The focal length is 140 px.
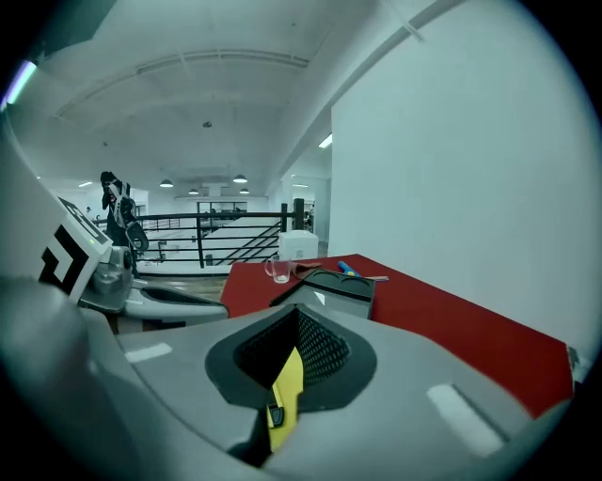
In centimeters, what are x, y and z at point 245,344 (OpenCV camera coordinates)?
(-2.7, 5.0, 5.7)

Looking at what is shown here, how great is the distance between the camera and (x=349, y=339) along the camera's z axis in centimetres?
5.9

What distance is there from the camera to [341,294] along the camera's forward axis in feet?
1.029

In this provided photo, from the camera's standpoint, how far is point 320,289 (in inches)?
13.21

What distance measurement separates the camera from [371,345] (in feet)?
0.173

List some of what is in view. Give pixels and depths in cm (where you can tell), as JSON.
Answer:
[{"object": "blue pen", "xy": [348, 268], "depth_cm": 52.9}, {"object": "box", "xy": [333, 287], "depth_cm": 33.0}, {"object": "yellow utility knife", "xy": [282, 389]}]

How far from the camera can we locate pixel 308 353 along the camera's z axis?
8.0 centimetres

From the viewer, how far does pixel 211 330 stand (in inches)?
2.34

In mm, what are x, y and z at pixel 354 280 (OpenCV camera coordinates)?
(138, 108, 358)

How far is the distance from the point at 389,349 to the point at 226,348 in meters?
0.072

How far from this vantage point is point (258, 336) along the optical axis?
0.212 feet

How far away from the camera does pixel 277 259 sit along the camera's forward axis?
1.545ft
